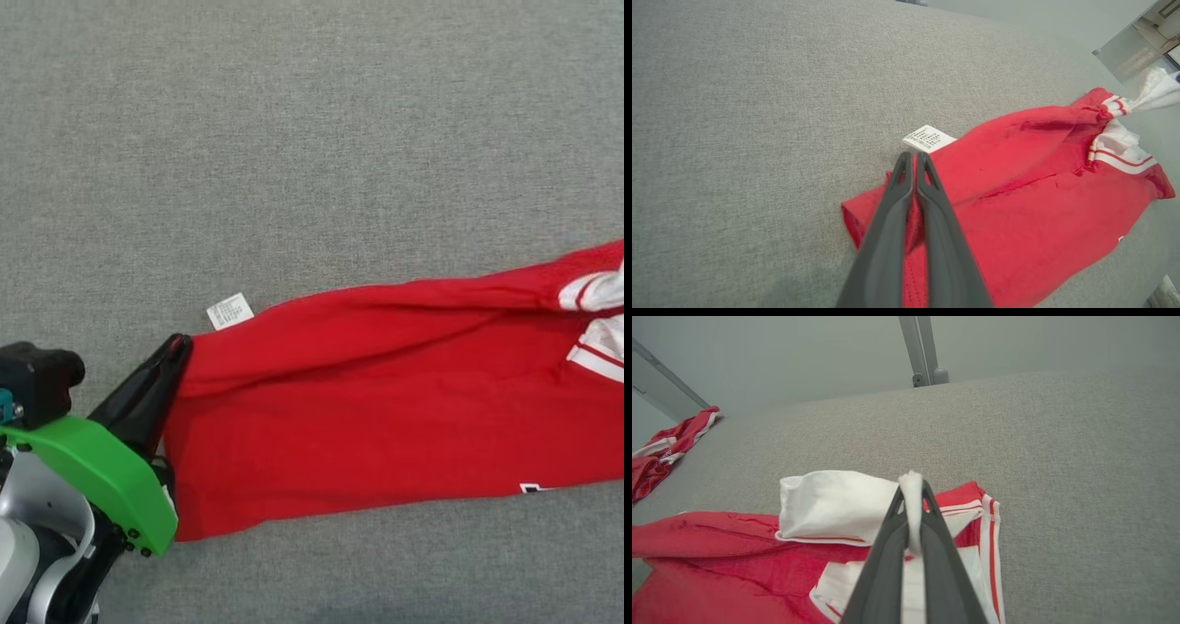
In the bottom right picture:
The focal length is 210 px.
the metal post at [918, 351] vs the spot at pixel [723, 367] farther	the spot at pixel [723, 367]
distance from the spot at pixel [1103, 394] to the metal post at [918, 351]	45 centimetres
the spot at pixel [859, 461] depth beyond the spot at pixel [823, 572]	8 centimetres
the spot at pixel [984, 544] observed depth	17 centimetres
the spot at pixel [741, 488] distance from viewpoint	30 centimetres
